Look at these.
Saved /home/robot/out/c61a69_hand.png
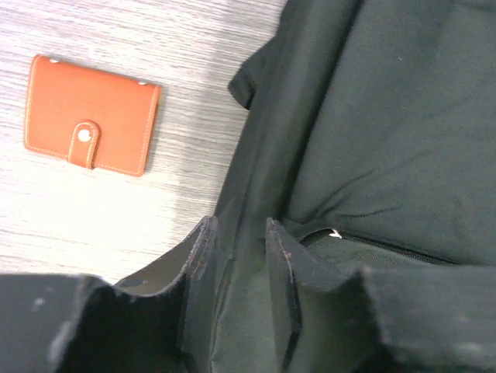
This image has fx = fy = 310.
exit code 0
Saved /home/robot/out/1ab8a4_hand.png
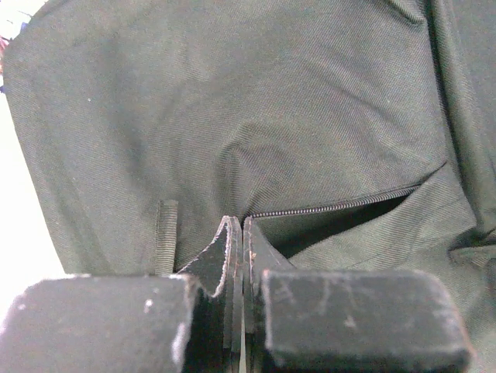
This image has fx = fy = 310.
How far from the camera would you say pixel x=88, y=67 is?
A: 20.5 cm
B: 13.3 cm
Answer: A
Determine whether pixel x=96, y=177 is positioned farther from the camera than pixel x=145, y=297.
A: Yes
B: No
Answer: A
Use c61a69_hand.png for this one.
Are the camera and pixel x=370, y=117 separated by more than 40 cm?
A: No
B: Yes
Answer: A
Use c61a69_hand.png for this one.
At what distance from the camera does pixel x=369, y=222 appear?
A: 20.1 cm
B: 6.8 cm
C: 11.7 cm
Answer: A
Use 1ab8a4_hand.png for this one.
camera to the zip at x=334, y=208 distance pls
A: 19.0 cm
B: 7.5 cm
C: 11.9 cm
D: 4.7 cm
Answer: A
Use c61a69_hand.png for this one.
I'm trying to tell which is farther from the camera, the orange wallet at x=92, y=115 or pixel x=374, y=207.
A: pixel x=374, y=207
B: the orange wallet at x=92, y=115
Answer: B
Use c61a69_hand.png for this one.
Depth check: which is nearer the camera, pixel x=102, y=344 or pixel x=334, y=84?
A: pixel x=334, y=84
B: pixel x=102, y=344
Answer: B
